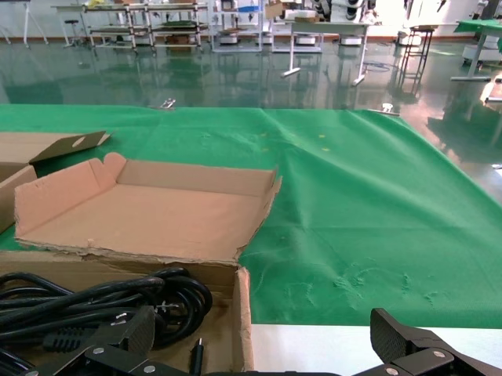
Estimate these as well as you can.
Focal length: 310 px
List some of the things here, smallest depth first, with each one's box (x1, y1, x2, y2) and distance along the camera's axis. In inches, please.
1. white table: [252, 324, 502, 376]; 9.1 in
2. black cable: [0, 267, 213, 376]; 9.3 in
3. open cardboard box: [0, 153, 281, 373]; 13.9 in
4. green tablecloth: [0, 105, 502, 327]; 14.7 in
5. open cardboard box: [0, 131, 109, 233]; 20.4 in
6. white table: [282, 22, 369, 86]; 102.2 in
7. open cardboard box: [295, 15, 320, 23]; 104.8 in
8. black stool: [401, 25, 438, 75]; 136.4 in
9. black cable: [363, 61, 398, 73]; 141.8 in
10. metal shelf cart: [145, 2, 207, 50]; 167.7 in
11. metal shelf cart: [208, 0, 264, 52]; 171.7 in
12. black stool: [64, 20, 82, 48]; 189.5 in

